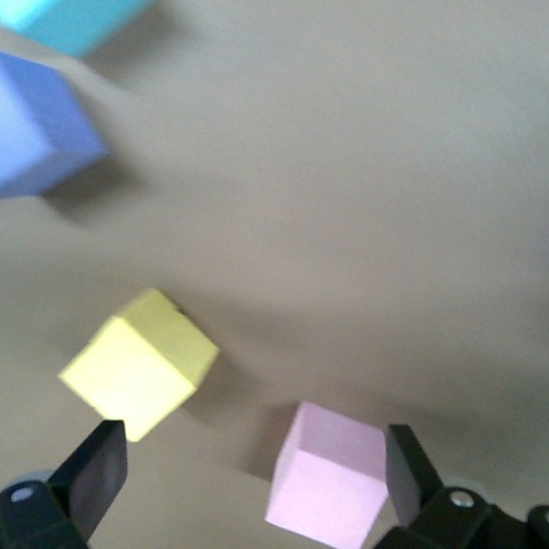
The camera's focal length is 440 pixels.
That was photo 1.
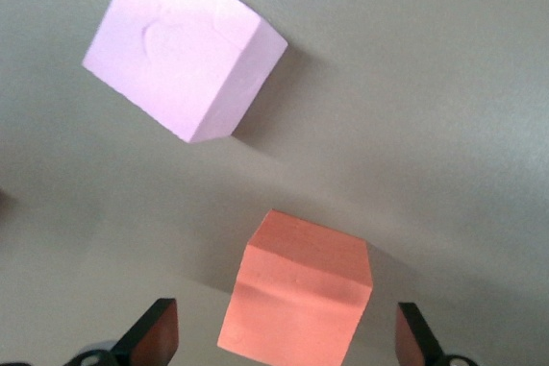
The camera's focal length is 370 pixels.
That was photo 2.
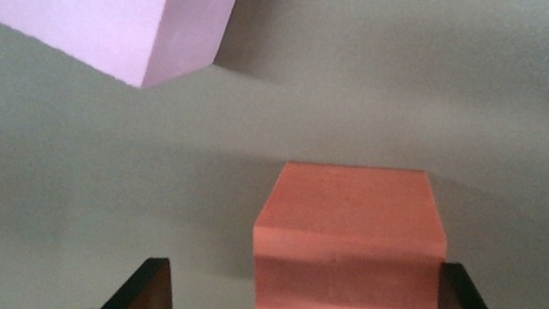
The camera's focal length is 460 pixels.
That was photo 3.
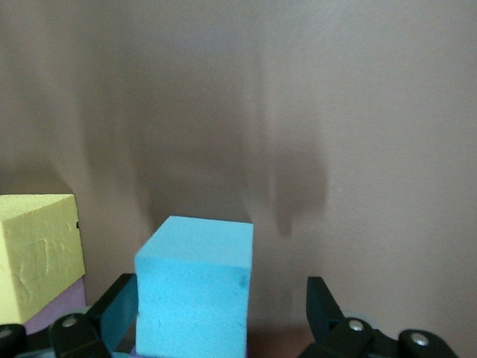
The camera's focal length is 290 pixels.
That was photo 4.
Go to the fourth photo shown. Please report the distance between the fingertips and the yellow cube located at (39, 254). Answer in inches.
4.5 in
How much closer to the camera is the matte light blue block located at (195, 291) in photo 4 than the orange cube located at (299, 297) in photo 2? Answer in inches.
1.3 in
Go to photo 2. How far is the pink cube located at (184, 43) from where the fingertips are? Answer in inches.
5.1 in
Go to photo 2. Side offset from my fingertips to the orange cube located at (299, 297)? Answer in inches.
right 0.2 in
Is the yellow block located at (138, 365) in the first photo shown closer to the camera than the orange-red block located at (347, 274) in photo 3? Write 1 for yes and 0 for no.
0
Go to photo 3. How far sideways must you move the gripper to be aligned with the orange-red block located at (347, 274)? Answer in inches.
right 0.6 in
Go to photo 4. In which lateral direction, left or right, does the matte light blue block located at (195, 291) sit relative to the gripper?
left
